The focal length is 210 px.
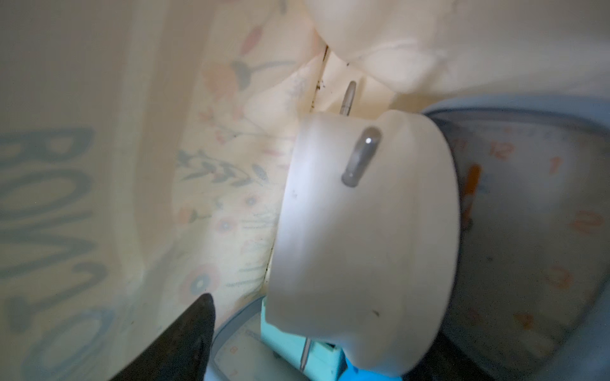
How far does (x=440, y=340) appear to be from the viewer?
2.64 inches

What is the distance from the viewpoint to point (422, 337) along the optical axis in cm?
5.8

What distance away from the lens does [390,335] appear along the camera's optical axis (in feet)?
0.200

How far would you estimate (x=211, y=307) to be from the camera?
0.095 meters

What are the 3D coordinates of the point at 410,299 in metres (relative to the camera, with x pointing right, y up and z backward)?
(0.029, -0.029, -0.058)

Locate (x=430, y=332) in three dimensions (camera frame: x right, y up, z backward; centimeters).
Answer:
(3.4, -3.6, -5.7)

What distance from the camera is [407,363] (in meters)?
0.061

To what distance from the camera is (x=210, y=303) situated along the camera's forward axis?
0.093 meters

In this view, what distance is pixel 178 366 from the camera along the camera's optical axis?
7.2 centimetres

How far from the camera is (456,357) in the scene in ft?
0.202

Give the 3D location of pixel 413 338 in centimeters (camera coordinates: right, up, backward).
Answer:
(3.1, -3.9, -5.9)

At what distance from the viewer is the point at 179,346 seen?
7.0 centimetres
